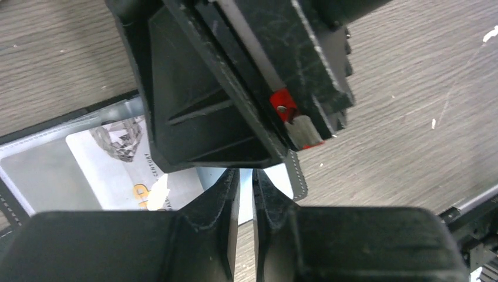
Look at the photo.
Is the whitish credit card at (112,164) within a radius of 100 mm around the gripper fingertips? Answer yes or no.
Yes

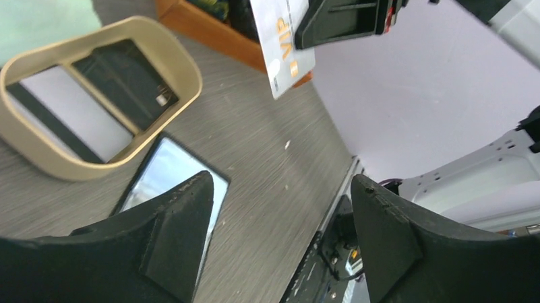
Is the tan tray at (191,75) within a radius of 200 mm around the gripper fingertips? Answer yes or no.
No

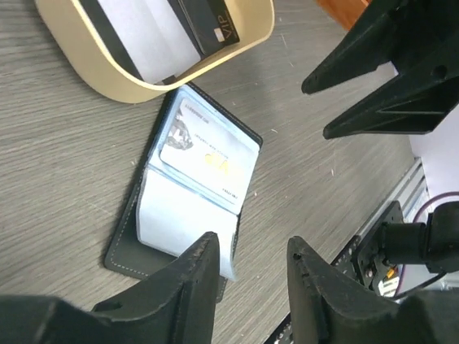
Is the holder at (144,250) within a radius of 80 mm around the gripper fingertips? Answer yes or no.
No

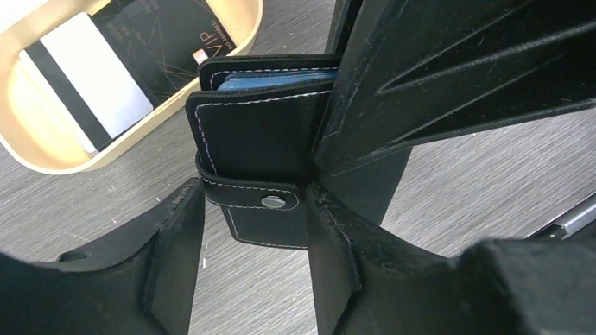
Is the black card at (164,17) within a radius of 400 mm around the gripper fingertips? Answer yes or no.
Yes

